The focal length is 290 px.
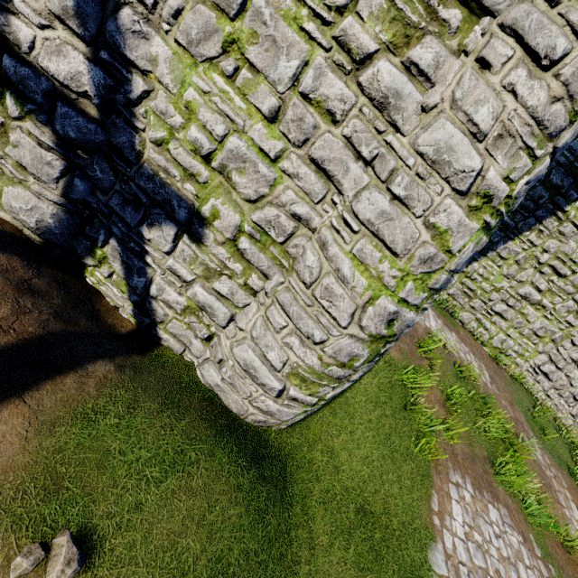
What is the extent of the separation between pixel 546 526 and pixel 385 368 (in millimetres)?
5889

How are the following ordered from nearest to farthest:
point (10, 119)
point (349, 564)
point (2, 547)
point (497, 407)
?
point (2, 547), point (10, 119), point (349, 564), point (497, 407)

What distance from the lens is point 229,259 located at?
11.5 ft

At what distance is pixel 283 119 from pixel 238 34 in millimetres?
865

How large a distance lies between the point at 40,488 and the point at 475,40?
5049 mm

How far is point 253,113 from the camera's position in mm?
2975

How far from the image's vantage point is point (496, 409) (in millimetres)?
8633

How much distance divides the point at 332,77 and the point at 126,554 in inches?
177

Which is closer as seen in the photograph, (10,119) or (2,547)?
(2,547)

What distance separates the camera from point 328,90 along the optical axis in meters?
2.76

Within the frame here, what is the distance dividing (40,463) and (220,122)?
346 centimetres

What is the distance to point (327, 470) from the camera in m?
4.43

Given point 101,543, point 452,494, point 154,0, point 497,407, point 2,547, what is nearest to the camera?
point 2,547

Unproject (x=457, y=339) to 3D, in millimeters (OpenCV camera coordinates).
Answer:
(5937, 1767, 10188)

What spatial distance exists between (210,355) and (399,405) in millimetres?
4099

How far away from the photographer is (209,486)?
2967 mm

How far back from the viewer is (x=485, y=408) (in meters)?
8.20

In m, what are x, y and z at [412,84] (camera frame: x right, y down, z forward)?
(1.12, -1.86, 2.63)

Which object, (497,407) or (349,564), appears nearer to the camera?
(349,564)

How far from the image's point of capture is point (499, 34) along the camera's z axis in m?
2.34

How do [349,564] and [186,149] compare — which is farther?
[349,564]

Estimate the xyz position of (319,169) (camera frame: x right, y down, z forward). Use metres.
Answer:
(0.32, -1.27, 3.07)

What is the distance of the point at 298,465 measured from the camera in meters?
4.28
